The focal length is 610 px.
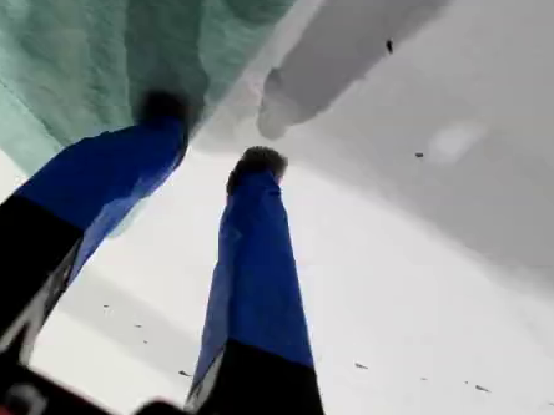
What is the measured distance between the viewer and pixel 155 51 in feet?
0.511

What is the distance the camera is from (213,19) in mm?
143

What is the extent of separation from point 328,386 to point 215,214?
8.4cm

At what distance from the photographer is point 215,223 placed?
0.191 metres

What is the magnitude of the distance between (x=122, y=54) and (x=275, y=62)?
4.3 centimetres

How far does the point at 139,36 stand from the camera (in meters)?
0.155

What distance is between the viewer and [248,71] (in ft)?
0.493

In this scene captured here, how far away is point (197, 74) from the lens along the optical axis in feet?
0.510

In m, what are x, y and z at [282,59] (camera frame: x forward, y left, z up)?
(0.145, -0.001, 0.035)

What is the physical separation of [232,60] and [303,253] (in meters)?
0.065

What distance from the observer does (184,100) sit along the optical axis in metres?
0.162

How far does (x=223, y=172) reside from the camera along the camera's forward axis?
17.5 centimetres

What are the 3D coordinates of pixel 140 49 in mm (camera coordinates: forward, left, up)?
(157, 35, 41)

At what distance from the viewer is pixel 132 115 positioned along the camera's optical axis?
17.2 centimetres

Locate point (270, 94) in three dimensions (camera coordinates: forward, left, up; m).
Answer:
(0.153, 0.002, 0.028)
